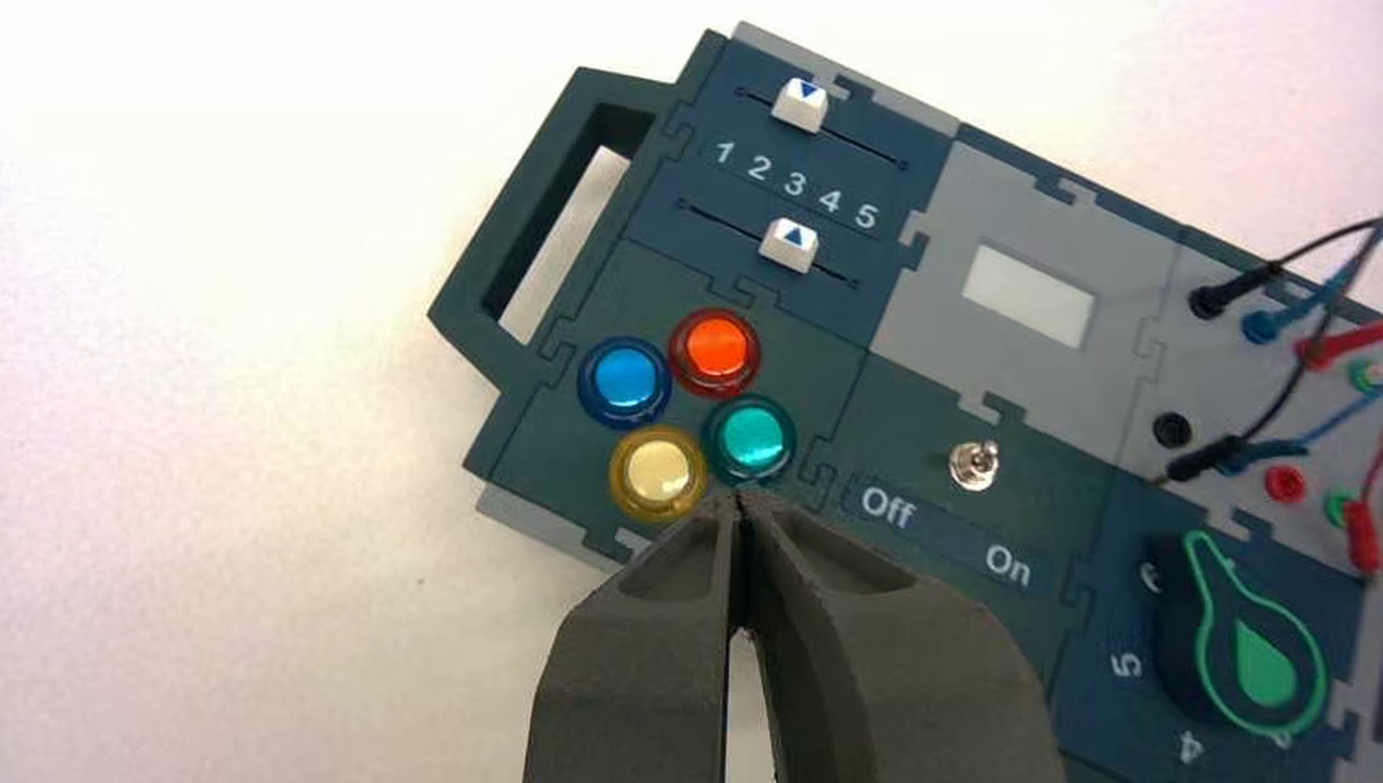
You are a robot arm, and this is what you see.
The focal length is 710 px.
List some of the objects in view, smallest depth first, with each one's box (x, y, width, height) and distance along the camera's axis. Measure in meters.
1. green push button: [1150, 530, 179, 207], 0.219 m
2. yellow push button: [608, 426, 98, 96], 0.229 m
3. green push button: [705, 395, 89, 85], 0.234 m
4. blue push button: [577, 338, 93, 91], 0.235 m
5. red push button: [667, 308, 93, 90], 0.240 m

